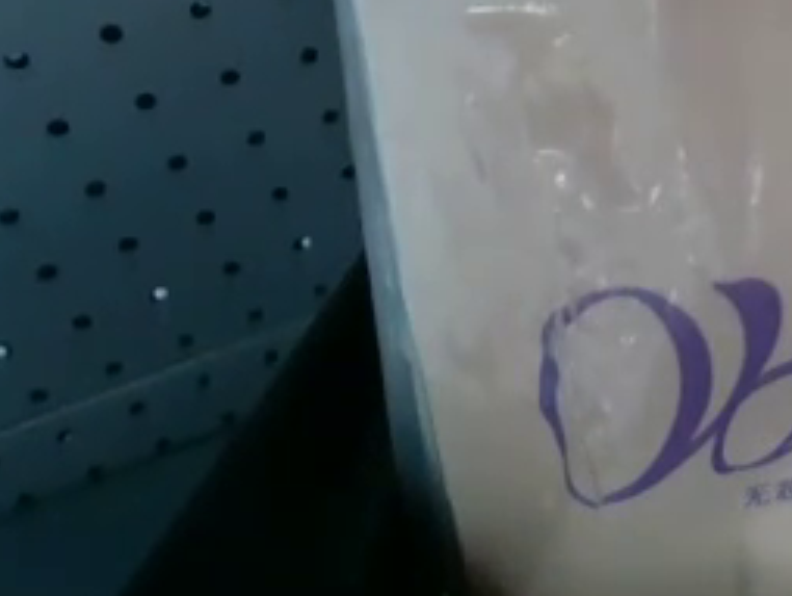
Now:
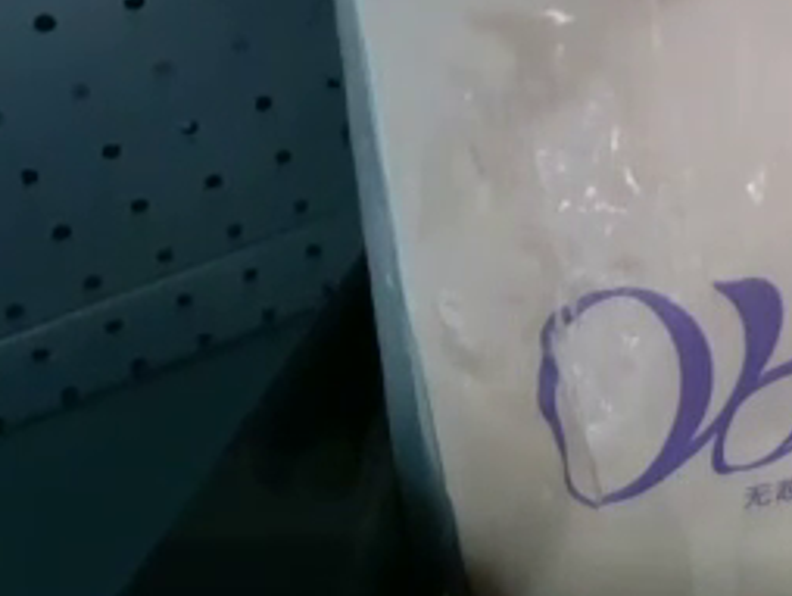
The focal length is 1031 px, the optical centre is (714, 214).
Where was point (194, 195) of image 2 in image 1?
[226, 275]
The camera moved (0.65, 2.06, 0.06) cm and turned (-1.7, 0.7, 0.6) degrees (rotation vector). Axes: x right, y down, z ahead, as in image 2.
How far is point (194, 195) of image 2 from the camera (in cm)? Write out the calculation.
In image 1: (226, 275)
Lens distortion: small
With the camera's turn undone = (226, 275) rotated by (1.7, -0.7, -0.6) degrees = (212, 250)
Shift in y = 250 - 195 = 55 px
Pixels from centre = 250 - 214 = 36 px
Depth = (focal length * move down - pixels from centre * move ahead) / shift = (1031 * 2.06 - 36 * 0.06) / 55 = (2123.86 - 2.16) / 55 = 2121.7 / 55 = 38.6 cm
